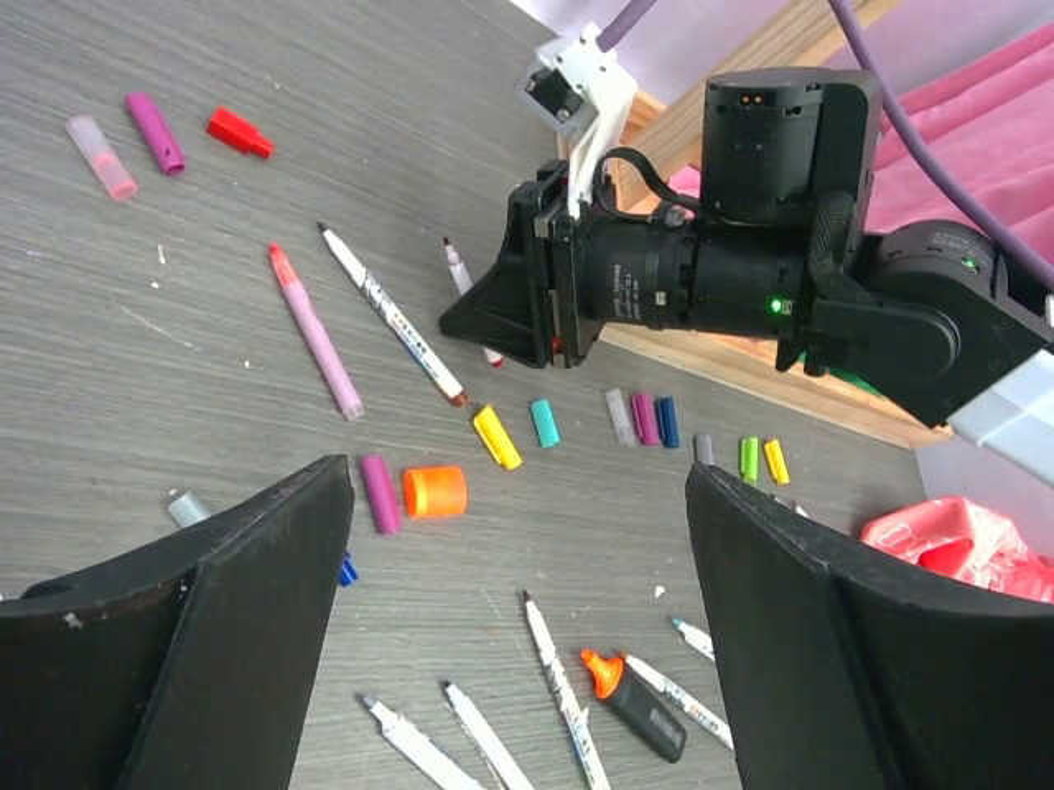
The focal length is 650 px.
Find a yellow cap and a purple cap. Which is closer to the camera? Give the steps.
Yellow cap: at (488, 427), depth ~ 39.6 cm
Purple cap: at (167, 152), depth ~ 32.4 cm
Compare the depths: 32.4 < 39.6
Closer to the camera: purple cap
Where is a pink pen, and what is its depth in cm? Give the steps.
Position in the image: (331, 366)
Opposite edges: (270, 244), (356, 416)
Size in the image = sqrt((356 - 270)**2 + (416 - 244)**2) = 192 px
Real size ~ 10.5 cm
Depth = focal length * real size / size in the image = 650 * 10.5 / 192 = 35.5 cm
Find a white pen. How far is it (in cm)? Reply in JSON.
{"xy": [401, 733], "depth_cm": 30.6}
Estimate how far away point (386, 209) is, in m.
0.412
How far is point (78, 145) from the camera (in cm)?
30.3
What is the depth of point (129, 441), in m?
0.280
